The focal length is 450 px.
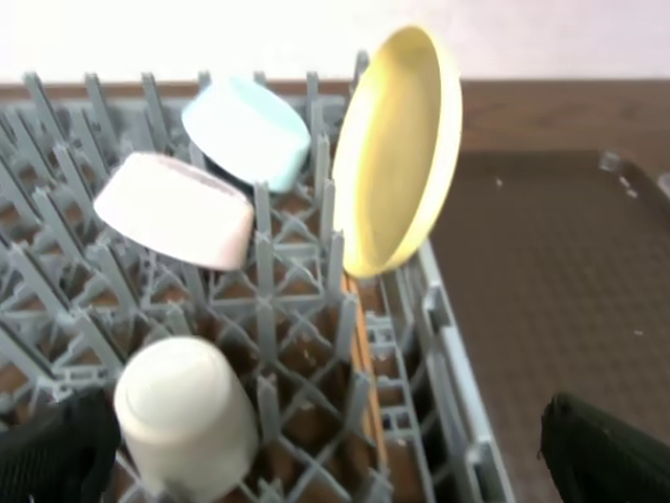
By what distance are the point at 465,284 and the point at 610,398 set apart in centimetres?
14.0

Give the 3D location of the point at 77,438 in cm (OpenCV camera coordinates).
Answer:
(-4.8, 3.5, 8.3)

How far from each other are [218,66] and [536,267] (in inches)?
17.86

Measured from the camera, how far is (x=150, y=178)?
0.991 feet

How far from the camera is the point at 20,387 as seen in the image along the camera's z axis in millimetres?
322

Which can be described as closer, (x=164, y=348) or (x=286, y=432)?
(x=164, y=348)

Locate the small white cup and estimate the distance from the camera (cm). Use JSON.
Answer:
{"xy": [184, 411], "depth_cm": 21.5}

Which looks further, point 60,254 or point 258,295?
point 60,254

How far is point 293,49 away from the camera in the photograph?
0.581 m

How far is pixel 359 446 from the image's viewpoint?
0.308 metres

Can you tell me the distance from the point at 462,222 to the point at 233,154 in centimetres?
23.5

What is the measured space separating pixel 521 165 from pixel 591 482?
489mm

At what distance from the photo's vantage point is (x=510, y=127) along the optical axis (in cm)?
57.9

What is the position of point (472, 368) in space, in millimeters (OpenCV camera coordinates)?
(108, 91, 356)

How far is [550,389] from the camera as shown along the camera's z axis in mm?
349

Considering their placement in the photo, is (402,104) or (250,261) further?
(250,261)

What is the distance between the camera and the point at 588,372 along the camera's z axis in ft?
1.183

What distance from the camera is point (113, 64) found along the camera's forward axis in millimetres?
566
